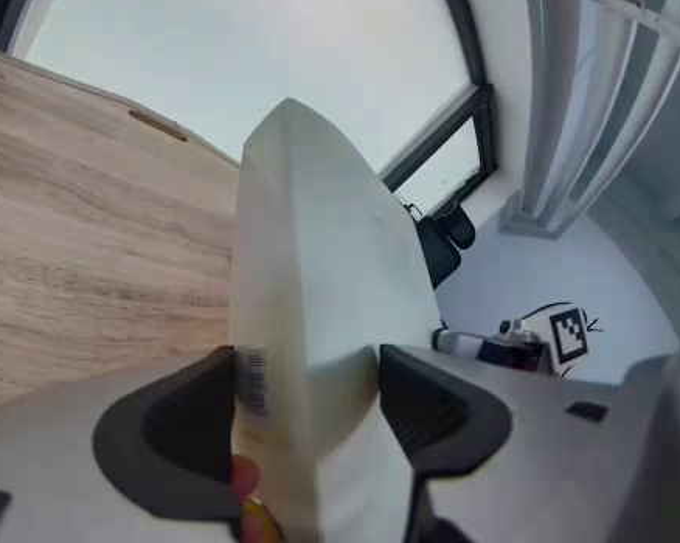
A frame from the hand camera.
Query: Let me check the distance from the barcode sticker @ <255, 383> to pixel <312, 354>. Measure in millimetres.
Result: 26 millimetres
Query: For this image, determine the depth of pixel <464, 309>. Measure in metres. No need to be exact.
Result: The depth is 2.67 metres.
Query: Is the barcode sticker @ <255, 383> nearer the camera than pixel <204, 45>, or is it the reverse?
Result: The barcode sticker @ <255, 383>, by the look of it.
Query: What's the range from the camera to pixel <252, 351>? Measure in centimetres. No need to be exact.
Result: Close to 9 centimetres.
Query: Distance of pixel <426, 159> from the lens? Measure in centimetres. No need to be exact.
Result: 123 centimetres or so.
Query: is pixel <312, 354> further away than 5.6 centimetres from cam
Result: yes
